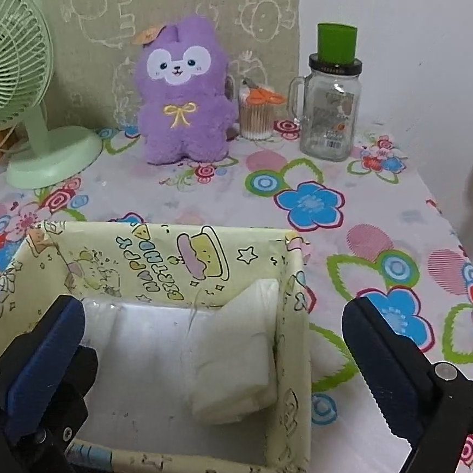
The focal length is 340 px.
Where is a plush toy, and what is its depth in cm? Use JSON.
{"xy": [182, 95], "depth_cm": 43.5}
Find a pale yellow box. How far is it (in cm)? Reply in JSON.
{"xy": [294, 357], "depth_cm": 15.3}
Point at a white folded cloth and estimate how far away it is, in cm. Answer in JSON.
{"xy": [237, 357], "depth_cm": 18.3}
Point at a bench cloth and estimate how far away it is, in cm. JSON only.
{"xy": [378, 226], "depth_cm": 34.9}
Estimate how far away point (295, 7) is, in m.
0.453
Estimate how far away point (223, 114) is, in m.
0.457
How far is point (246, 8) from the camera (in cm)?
46.1
